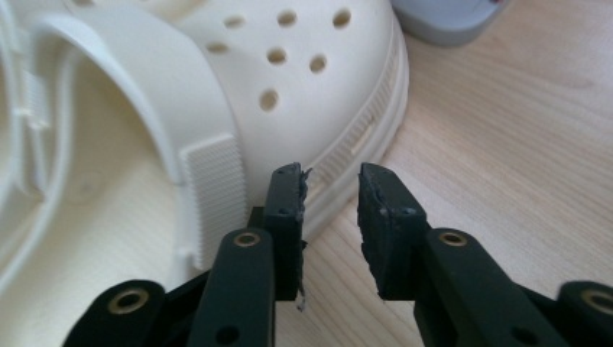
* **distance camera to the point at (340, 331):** 14.3 centimeters.
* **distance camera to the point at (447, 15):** 17.6 centimeters.
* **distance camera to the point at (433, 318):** 6.7 centimeters.
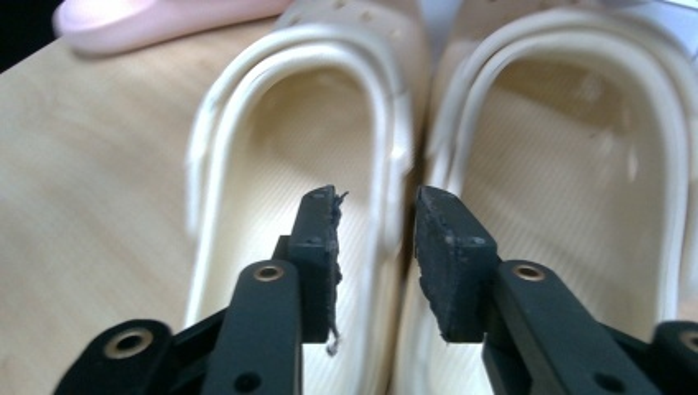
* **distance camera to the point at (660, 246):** 14.1 centimeters.
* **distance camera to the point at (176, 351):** 6.1 centimeters.
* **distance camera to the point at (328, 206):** 9.6 centimeters.
